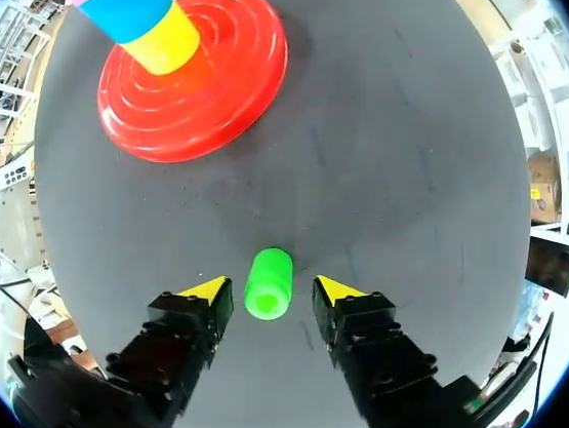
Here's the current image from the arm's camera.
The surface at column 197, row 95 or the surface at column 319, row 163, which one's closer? Pretty sure it's the surface at column 197, row 95.
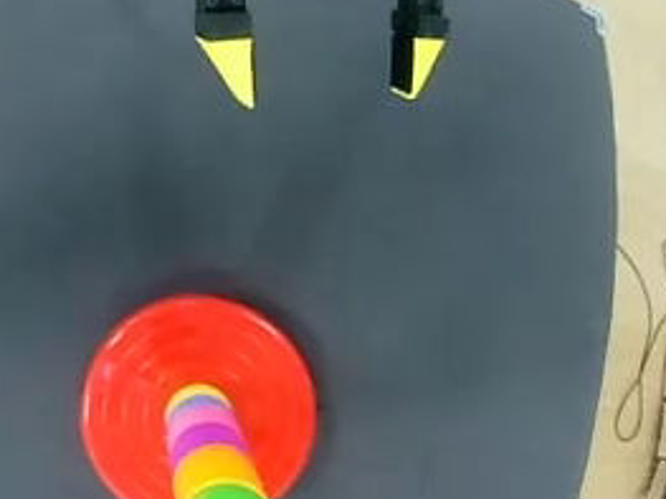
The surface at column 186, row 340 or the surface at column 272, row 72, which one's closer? Pretty sure it's the surface at column 186, row 340.
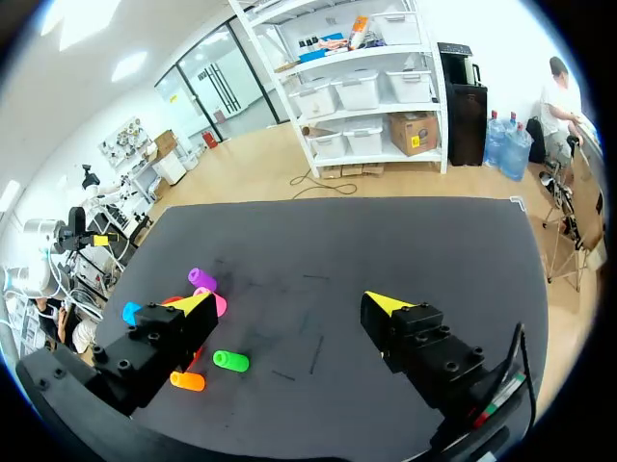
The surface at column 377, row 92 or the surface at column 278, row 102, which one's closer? Pretty sure it's the surface at column 377, row 92.
